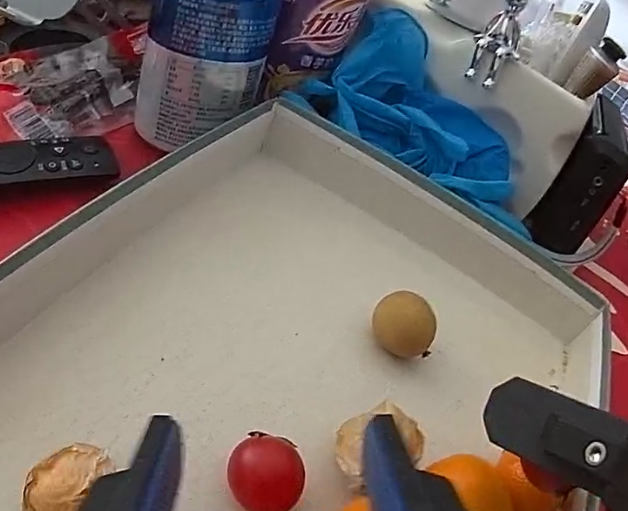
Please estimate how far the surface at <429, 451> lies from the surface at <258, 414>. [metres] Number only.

0.067

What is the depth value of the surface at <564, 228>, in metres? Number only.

0.318

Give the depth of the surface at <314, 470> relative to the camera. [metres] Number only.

0.168

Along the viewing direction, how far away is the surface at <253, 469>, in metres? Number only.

0.141

